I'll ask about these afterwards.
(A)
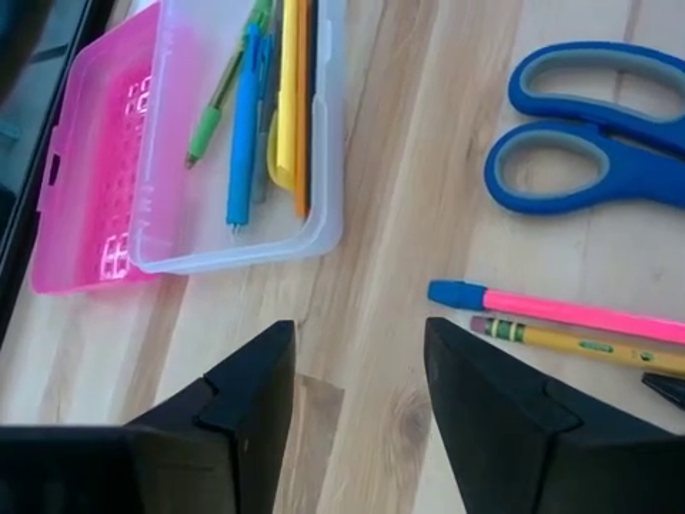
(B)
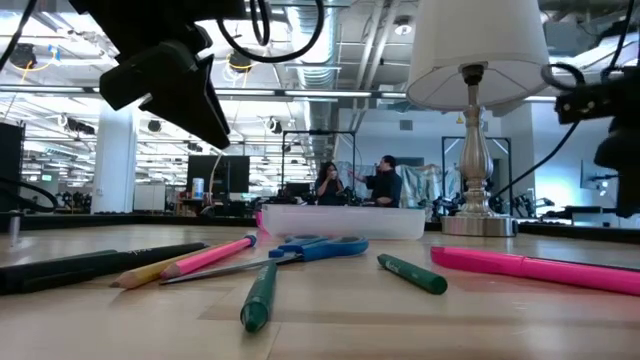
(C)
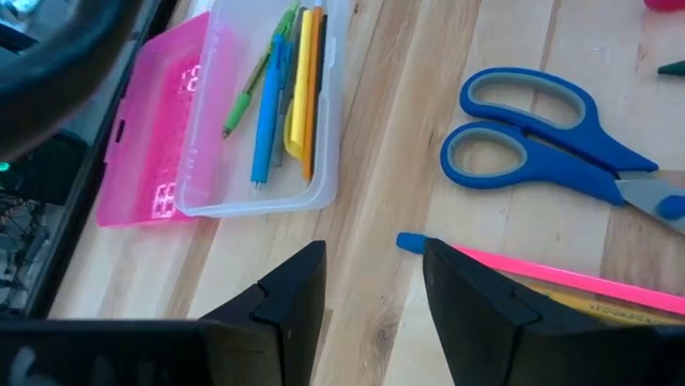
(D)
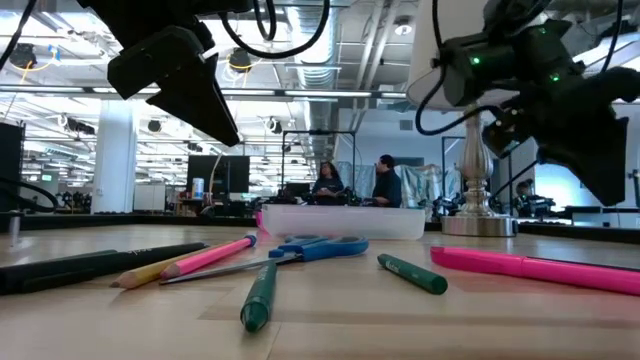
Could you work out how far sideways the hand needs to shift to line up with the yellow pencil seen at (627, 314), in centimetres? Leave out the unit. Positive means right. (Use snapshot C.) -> +11.2
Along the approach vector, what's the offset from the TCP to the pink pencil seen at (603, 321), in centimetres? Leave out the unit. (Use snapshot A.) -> 5.0
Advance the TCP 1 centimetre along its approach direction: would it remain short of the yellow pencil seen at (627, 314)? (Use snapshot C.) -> Yep.
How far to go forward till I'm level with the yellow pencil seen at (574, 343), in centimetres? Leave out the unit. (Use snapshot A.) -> 5.1
